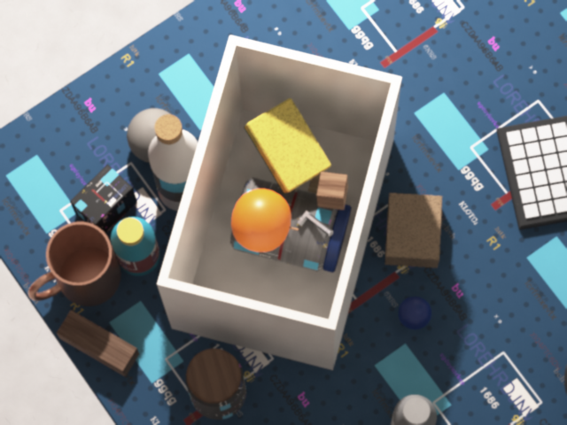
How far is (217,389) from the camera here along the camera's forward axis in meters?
2.092

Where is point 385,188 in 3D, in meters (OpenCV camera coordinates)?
(0.125, -0.030, 2.271)

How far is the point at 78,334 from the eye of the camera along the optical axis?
2.191 meters

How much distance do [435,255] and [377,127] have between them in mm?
170

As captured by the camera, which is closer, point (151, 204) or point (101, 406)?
point (151, 204)

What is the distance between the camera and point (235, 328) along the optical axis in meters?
2.125

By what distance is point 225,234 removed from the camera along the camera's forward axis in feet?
7.396

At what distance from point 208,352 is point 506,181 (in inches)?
17.38

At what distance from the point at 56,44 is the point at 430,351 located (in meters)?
1.304

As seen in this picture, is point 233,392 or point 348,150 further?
point 348,150

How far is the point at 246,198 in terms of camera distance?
6.867 ft

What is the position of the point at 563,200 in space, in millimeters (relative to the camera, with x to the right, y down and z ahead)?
(340, -14, 2245)

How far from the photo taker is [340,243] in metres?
2.149

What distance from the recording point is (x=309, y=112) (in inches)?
88.47

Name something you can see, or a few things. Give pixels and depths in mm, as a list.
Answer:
- hex key [314,222]: 2133 mm
- bottle [135,246]: 2156 mm

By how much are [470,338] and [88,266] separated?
1.541 feet

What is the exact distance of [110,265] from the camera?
7.043 feet

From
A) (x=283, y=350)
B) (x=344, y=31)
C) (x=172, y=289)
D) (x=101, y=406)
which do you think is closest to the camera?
(x=172, y=289)
